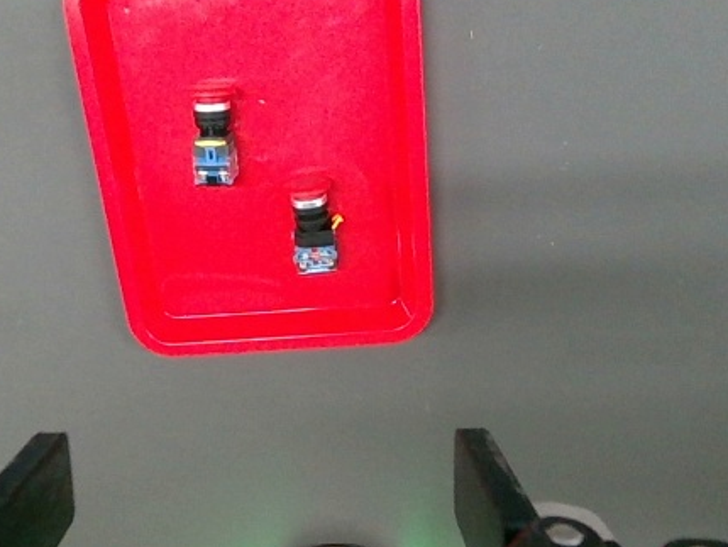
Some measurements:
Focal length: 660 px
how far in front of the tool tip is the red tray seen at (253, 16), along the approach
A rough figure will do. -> 36 cm.
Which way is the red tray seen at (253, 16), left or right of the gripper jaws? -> Left.
